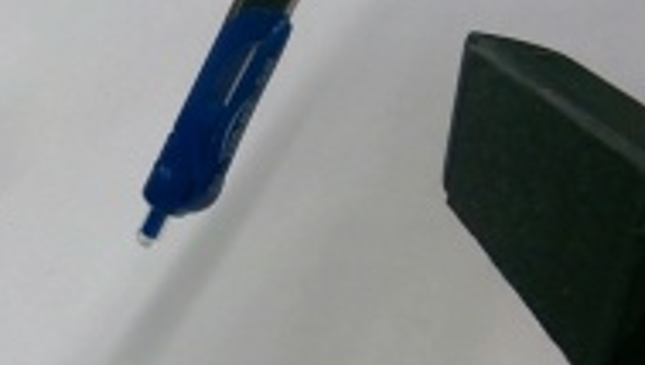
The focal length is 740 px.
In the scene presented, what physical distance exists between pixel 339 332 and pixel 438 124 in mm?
109

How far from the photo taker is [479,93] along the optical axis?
0.350 ft

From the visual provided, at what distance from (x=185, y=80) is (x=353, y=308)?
0.491 feet

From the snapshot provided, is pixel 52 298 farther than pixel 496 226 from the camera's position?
Yes

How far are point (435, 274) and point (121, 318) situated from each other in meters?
0.108

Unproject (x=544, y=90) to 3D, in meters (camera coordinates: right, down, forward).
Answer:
(0.026, -0.011, 0.095)

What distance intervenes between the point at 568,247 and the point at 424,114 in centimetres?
23.5

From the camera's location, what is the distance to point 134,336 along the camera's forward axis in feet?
0.824

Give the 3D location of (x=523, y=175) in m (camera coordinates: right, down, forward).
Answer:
(0.024, -0.001, 0.100)

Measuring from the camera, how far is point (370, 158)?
30.8 centimetres

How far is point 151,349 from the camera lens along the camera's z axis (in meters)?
0.247

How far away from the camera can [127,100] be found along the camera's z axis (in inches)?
13.46

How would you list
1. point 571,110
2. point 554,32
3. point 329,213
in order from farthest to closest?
point 554,32, point 329,213, point 571,110

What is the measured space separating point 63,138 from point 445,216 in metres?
0.169

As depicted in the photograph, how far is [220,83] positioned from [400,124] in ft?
0.539

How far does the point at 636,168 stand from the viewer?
0.082 m

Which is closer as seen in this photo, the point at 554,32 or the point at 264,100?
the point at 264,100

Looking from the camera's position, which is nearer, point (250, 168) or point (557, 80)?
point (557, 80)

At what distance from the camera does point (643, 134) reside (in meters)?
0.086

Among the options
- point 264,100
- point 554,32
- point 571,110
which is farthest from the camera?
point 554,32

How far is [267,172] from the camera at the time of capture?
1.001ft

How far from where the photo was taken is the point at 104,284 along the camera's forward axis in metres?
0.266

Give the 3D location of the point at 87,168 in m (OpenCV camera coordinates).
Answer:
(-0.102, -0.005, 0.310)
